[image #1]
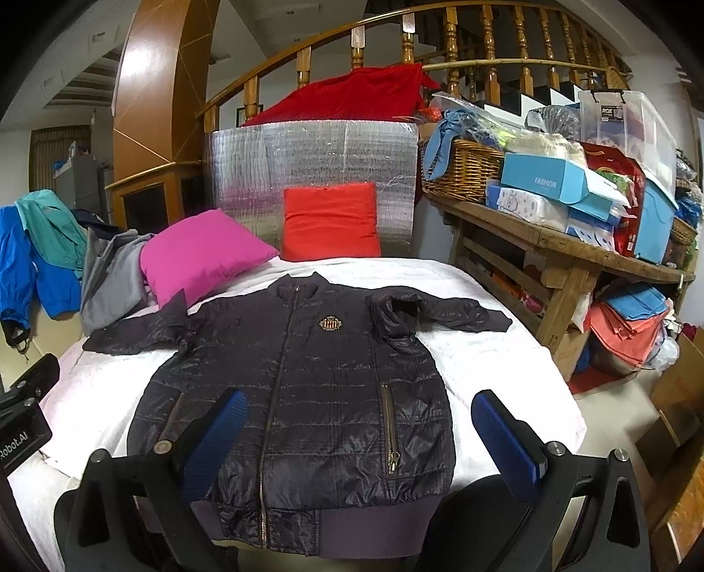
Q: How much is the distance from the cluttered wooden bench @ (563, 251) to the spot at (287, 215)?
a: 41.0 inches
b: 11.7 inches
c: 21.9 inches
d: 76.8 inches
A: a
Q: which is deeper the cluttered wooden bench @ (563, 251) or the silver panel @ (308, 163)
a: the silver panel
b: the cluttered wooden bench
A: a
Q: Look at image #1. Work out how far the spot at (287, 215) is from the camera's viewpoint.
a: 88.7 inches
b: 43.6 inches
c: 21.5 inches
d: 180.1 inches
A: b
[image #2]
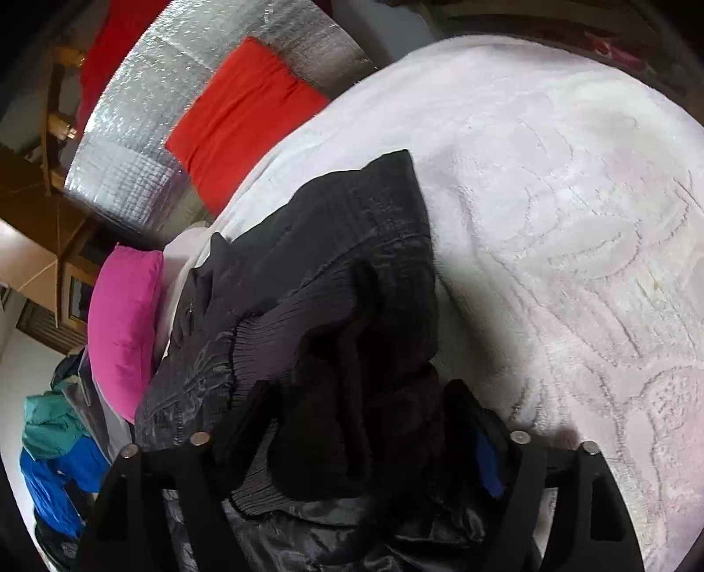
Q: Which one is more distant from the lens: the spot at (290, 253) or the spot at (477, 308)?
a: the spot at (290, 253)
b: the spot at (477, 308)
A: a
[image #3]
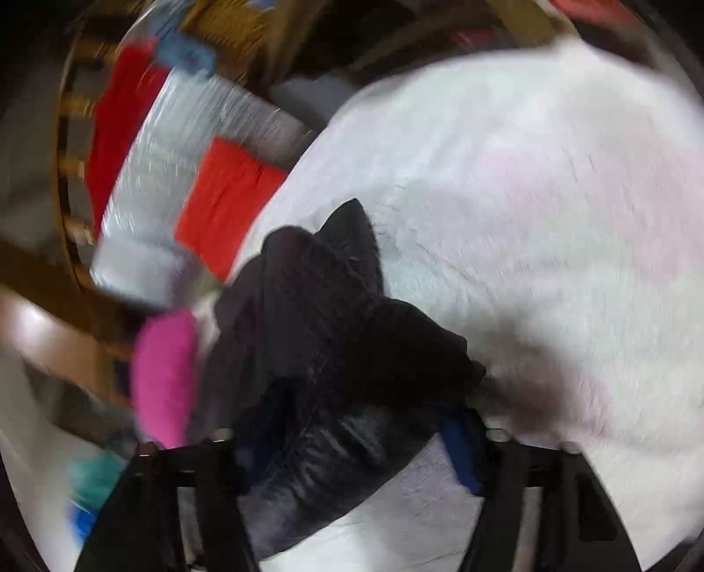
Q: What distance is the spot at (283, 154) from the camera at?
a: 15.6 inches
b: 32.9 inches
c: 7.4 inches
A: b
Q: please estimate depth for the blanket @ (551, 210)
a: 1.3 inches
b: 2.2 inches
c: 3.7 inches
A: c
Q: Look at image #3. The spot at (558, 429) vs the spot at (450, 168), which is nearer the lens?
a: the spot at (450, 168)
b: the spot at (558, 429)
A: b
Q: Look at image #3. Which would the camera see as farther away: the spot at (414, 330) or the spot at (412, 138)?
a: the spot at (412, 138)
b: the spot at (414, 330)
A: a
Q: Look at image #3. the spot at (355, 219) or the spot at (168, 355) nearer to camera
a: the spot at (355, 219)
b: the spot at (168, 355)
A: a
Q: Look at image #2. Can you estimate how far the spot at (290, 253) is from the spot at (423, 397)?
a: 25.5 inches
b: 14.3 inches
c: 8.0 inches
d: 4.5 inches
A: d
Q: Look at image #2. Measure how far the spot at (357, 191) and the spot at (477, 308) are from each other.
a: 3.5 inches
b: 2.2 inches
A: a
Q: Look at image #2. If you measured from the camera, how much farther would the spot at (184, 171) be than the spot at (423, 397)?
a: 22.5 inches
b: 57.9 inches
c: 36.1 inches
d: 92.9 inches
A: a
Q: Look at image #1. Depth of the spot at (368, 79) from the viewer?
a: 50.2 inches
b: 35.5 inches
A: b
